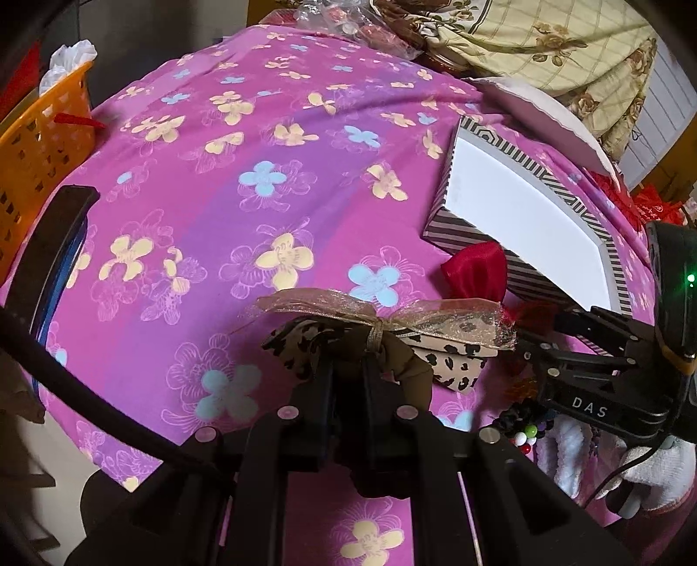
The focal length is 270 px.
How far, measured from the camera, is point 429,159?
0.263 m

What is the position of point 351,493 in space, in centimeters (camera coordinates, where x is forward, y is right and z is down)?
(12.0, 0.1, 11.4)

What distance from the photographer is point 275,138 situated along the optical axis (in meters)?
0.221

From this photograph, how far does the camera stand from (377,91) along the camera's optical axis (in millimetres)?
282

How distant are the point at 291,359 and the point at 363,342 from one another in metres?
0.034

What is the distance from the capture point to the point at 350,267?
0.592 ft

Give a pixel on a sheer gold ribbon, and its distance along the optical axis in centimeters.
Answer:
(440,313), 13.6 centimeters

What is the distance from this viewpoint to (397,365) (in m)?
0.116

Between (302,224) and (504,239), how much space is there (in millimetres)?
196

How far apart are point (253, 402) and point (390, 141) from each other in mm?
282

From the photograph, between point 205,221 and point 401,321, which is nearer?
point 401,321

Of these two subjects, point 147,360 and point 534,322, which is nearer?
point 147,360

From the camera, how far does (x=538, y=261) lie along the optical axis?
237 mm

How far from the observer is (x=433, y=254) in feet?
0.667

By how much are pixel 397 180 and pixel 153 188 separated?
0.220 m

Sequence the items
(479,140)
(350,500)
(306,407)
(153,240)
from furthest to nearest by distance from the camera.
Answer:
1. (479,140)
2. (153,240)
3. (350,500)
4. (306,407)

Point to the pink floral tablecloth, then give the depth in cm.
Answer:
(262, 183), 19.6 cm

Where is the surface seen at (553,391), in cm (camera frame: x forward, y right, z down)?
(10.8, 11.2, 5.4)

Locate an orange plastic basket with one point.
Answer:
[39, 148]

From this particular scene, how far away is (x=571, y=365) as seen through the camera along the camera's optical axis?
0.111 meters
